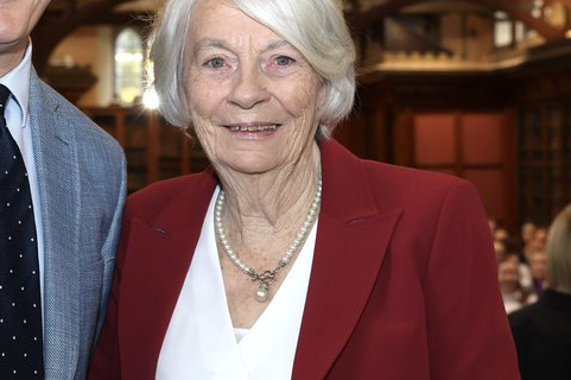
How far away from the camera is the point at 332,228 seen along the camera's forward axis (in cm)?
203

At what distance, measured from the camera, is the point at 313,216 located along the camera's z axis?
2122 millimetres

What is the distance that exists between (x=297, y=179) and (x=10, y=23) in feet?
1.78

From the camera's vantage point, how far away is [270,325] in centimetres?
203

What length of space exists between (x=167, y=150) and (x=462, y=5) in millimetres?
5075

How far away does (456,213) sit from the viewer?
2009 mm

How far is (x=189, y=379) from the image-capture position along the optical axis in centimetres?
202

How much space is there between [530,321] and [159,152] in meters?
15.9

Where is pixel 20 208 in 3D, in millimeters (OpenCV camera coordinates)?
(-370, 26, 1866)

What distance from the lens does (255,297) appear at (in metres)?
2.09

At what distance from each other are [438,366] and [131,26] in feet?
62.4

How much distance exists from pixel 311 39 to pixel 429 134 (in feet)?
52.9

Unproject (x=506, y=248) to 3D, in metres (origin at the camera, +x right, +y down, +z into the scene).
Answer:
(1.52, 0.40, 9.54)

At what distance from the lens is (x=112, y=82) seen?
22.3 m

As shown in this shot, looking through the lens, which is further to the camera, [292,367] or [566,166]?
[566,166]

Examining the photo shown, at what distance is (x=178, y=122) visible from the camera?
7.41ft

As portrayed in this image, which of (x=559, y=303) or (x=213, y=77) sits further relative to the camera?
(x=559, y=303)

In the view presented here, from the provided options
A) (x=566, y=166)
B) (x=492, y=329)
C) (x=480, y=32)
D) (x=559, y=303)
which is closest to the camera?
(x=492, y=329)

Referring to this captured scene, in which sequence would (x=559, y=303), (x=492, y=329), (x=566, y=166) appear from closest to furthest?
(x=492, y=329), (x=559, y=303), (x=566, y=166)

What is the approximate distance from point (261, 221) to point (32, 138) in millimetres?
394

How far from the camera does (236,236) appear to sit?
2151 mm

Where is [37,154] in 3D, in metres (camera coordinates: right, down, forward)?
(-0.37, -0.05, 1.97)

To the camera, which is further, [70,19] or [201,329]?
[70,19]
